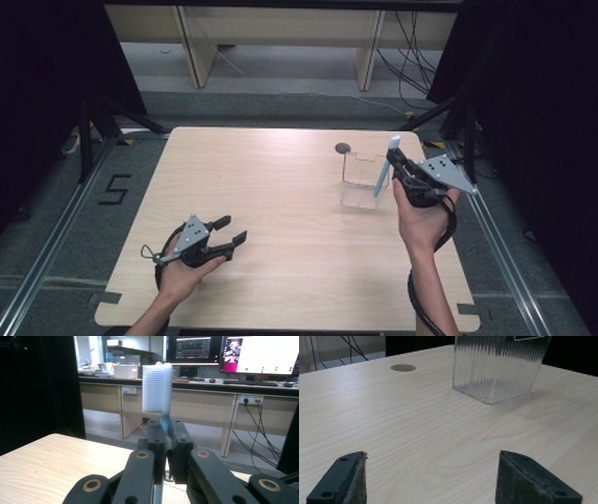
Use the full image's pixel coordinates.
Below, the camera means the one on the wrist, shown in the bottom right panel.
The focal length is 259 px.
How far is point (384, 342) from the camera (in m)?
1.77
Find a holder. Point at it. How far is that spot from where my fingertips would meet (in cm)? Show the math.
Where the fingertips would meet: at (435, 466), depth ≈ 11.2 cm
Holder: at (502, 356), depth ≈ 31.3 cm
Ahead = object depth - fingertip depth = 31.3 - 11.2 = 20.1 cm
Right of the fingertips ≈ 10.0 cm
Down from the fingertips ≈ -12.2 cm
Total distance = √(ahead² + right² + down²) = √(20.1² + 10.0² + (-12.2)²) = 25.6 cm
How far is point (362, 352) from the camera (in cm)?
170.4
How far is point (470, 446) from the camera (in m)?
0.27
